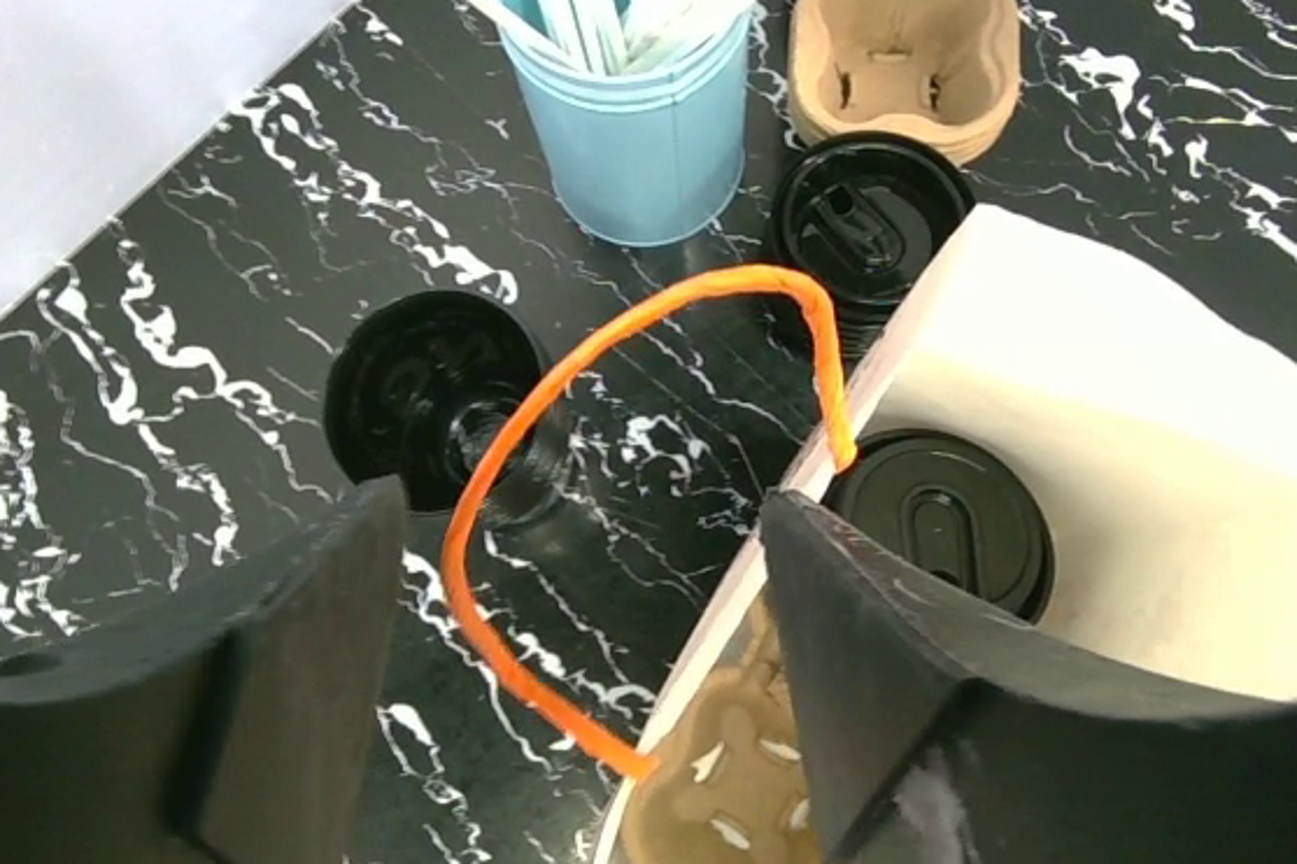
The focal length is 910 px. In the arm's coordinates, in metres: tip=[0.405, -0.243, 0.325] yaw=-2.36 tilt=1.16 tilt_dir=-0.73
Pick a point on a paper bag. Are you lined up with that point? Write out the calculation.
Paper bag: pixel (1170, 443)
Where the gripper would land if it went straight down: (668, 616)
Gap right in the image ~ 0.145 m
Gap up in the image ~ 0.034 m
Image right, in the arm's axes = (cos(yaw), sin(yaw)) = (cos(-2.36), sin(-2.36)) = (-0.710, -0.704)
Image up, in the arm's axes = (-sin(yaw), cos(yaw)) = (0.704, -0.710)
Move = gap right * image right + gap up * image up = 0.145 * (-0.710, -0.704) + 0.034 * (0.704, -0.710) = (-0.079, -0.126) m
New position = tip + move = (0.405, -0.243) + (-0.079, -0.126) = (0.326, -0.369) m
Length of the move = sqrt((-0.079)**2 + (-0.126)**2) = 0.149 m
Lined up (within 0.02 m)? 0.149 >= 0.02, so no
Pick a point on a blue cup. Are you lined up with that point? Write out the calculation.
Blue cup: pixel (643, 150)
Where the gripper would land if it went straight down: (668, 616)
Gap right in the image ~ -0.004 m
Gap up in the image ~ 0.189 m
Image right, in the arm's axes = (cos(yaw), sin(yaw)) = (cos(-2.36), sin(-2.36)) = (-0.710, -0.704)
Image up, in the arm's axes = (-sin(yaw), cos(yaw)) = (0.704, -0.710)
Move = gap right * image right + gap up * image up = -0.004 * (-0.710, -0.704) + 0.189 * (0.704, -0.710) = (0.136, -0.131) m
New position = tip + move = (0.405, -0.243) + (0.136, -0.131) = (0.541, -0.374) m
Length of the move = sqrt(0.136**2 + (-0.131)**2) = 0.189 m
Lined up (within 0.02 m)? 0.189 >= 0.02, so no
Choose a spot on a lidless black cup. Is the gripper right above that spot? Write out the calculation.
Lidless black cup: pixel (436, 371)
Where the gripper would land if it went straight down: (668, 616)
Gap right in the image ~ -0.098 m
Gap up in the image ~ 0.100 m
Image right, in the arm's axes = (cos(yaw), sin(yaw)) = (cos(-2.36), sin(-2.36)) = (-0.710, -0.704)
Image up, in the arm's axes = (-sin(yaw), cos(yaw)) = (0.704, -0.710)
Move = gap right * image right + gap up * image up = -0.098 * (-0.710, -0.704) + 0.100 * (0.704, -0.710) = (0.140, -0.002) m
New position = tip + move = (0.405, -0.243) + (0.140, -0.002) = (0.545, -0.245) m
Length of the move = sqrt(0.140**2 + (-0.002)**2) = 0.140 m
Lined up (within 0.02 m)? 0.140 >= 0.02, so no
